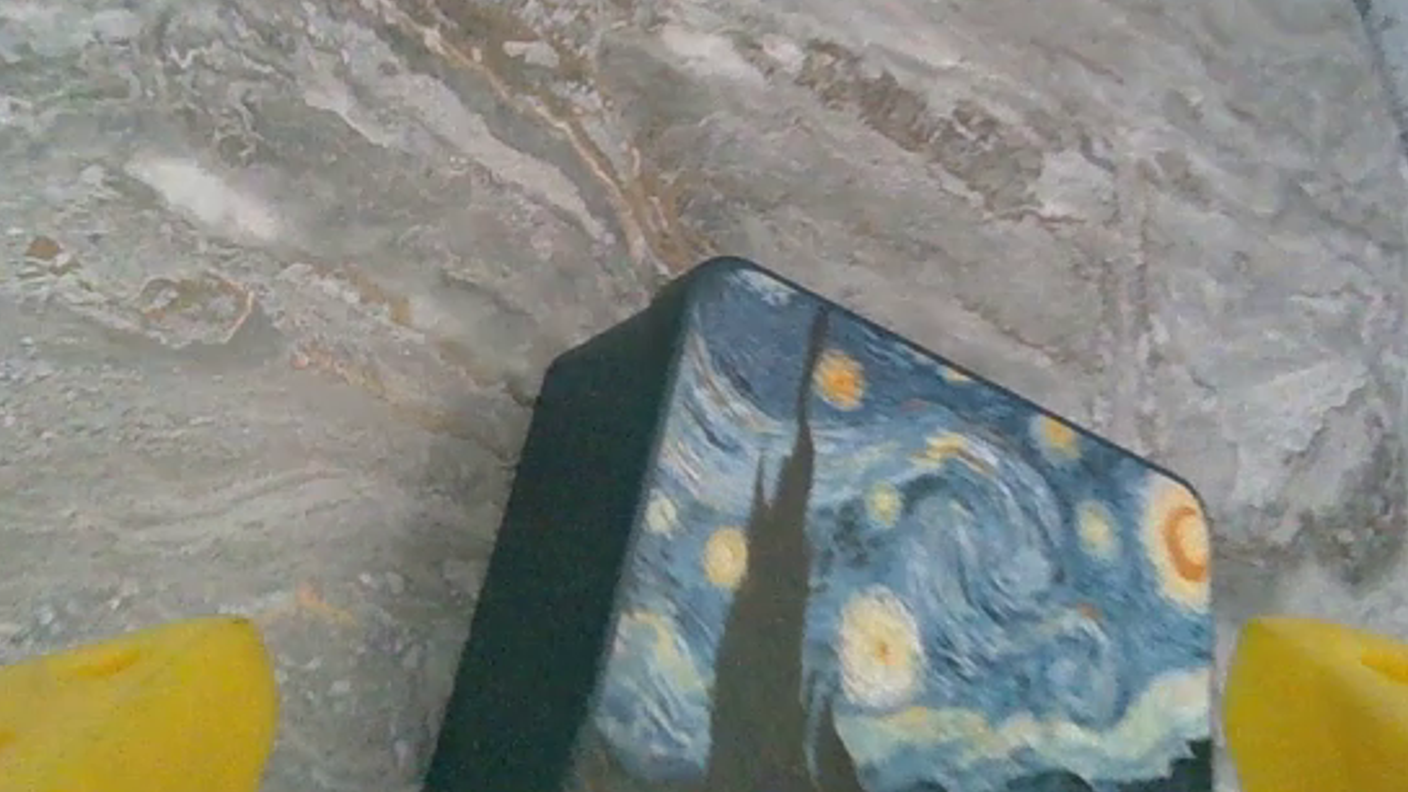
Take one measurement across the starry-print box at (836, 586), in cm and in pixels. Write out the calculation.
Real span ~ 18.6 cm
Edges: (485, 586), (1207, 586)
Apparent span = 1207 - 485 = 722 px
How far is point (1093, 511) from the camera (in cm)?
25.1
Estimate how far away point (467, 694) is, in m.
0.217
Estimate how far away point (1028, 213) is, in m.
0.394
